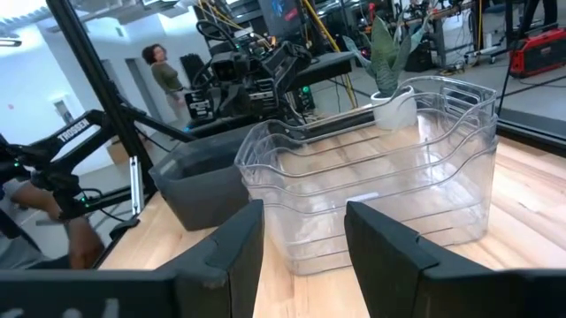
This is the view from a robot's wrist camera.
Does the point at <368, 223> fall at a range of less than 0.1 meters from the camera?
Yes
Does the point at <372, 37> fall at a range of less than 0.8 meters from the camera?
Yes
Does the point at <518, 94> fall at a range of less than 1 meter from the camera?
No
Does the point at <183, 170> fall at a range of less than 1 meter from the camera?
Yes
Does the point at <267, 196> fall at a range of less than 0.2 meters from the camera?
No
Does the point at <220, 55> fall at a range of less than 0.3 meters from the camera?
No
